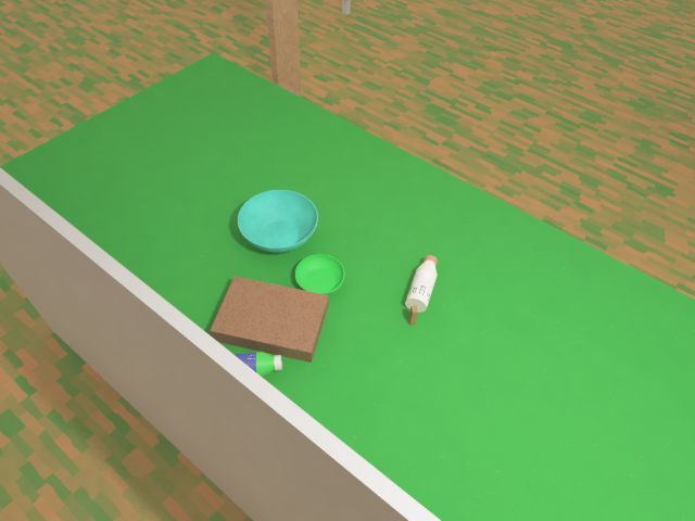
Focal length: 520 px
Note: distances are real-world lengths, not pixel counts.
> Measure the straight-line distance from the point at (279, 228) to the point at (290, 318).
293 mm
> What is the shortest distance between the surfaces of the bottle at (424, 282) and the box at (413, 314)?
19 mm
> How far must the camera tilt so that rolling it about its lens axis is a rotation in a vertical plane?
51 degrees
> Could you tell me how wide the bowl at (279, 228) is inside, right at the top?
184 mm
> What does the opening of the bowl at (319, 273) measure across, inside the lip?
108 mm
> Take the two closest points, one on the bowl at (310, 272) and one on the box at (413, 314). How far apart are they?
163 mm
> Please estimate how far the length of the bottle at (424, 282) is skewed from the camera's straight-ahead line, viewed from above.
17 degrees
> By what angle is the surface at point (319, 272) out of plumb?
87 degrees
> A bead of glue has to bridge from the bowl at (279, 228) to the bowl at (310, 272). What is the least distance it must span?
31 mm
